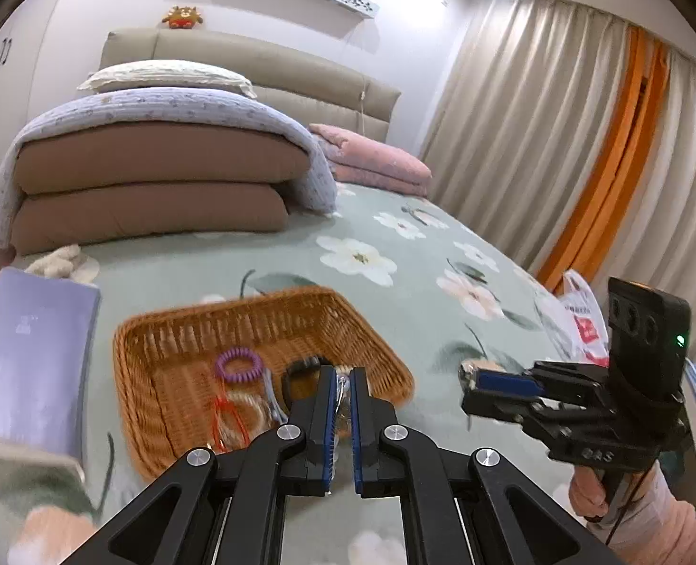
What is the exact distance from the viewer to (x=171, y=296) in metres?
0.38

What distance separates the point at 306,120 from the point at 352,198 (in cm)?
81.2

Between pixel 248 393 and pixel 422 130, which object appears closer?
pixel 248 393

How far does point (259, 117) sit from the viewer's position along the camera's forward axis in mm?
499

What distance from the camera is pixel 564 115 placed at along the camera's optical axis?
1.23 metres

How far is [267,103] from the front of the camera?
4.467 ft

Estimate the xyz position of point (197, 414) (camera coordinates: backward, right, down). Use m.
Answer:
(-0.243, -0.150, 0.130)

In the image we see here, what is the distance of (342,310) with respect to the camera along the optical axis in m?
0.39

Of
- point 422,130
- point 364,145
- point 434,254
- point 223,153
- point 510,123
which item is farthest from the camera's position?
point 422,130

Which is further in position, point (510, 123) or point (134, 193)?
point (510, 123)

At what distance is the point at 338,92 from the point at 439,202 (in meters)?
1.14

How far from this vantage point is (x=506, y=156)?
1.66 m

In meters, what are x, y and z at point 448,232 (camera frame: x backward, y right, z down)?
(-1.204, 0.434, -0.220)

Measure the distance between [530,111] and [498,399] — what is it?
211.5cm

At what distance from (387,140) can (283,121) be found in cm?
189.5

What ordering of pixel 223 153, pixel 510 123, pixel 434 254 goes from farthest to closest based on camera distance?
1. pixel 510 123
2. pixel 434 254
3. pixel 223 153

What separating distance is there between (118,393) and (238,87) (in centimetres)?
111.6

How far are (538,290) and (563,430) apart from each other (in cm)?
112.8

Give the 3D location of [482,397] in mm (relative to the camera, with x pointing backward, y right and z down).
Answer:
(-157, 83, 70)

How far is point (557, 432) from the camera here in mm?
115

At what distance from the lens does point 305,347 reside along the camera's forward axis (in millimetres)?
375

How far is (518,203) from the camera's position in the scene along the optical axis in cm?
163.5
